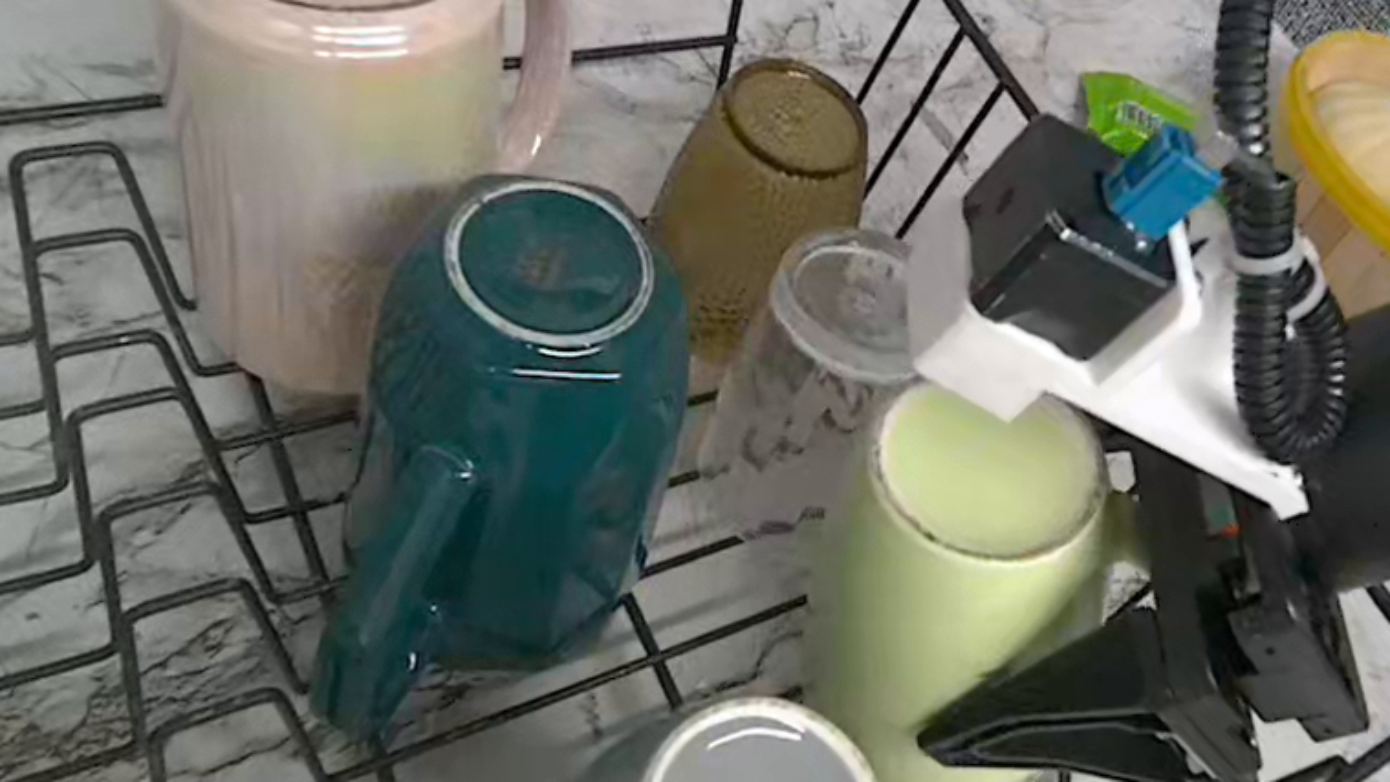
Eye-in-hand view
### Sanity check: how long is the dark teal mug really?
4.5 inches

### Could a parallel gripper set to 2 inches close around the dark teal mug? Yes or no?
no

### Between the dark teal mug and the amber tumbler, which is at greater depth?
the amber tumbler

